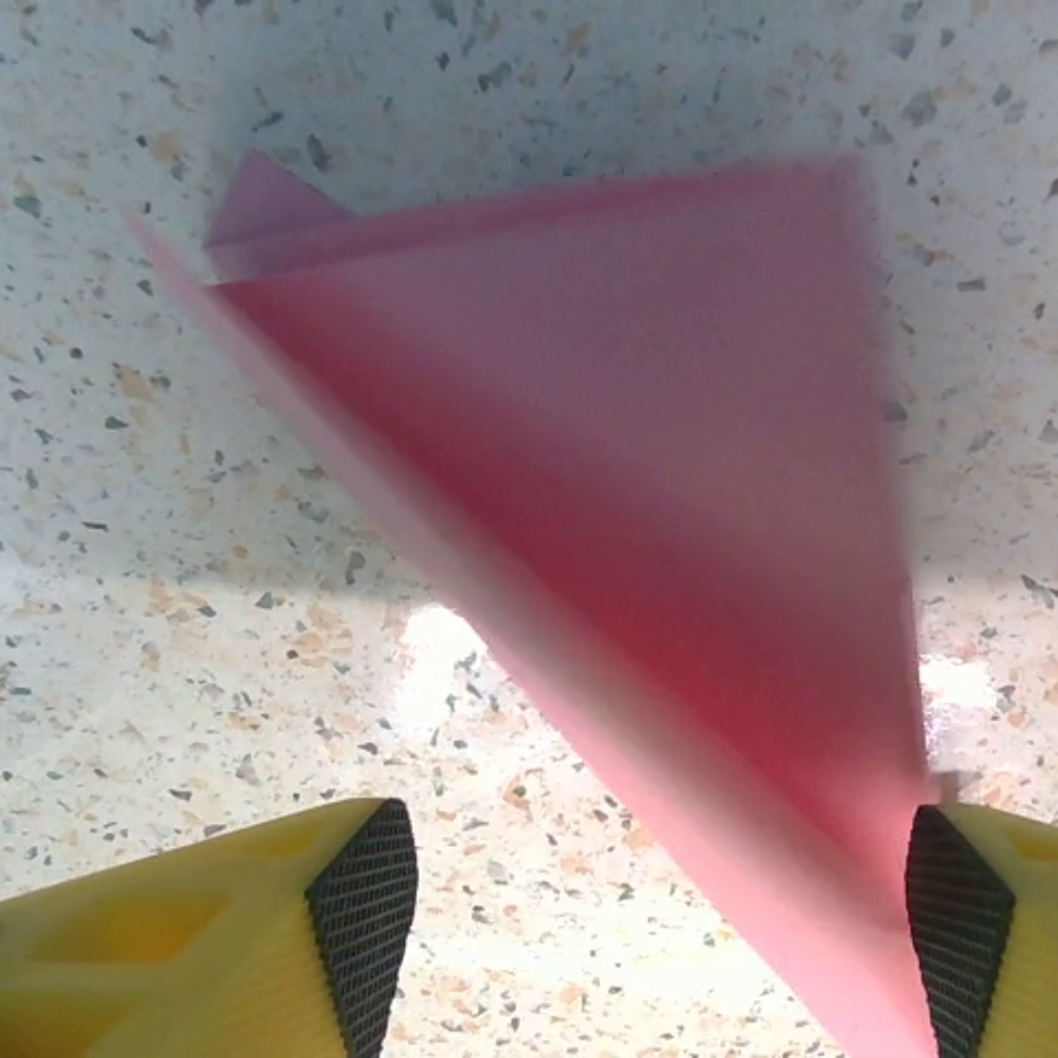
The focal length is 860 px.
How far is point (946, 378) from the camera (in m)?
0.108
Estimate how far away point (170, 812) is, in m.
0.131
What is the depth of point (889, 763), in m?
0.128
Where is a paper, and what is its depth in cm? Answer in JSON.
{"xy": [596, 397], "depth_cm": 10.8}
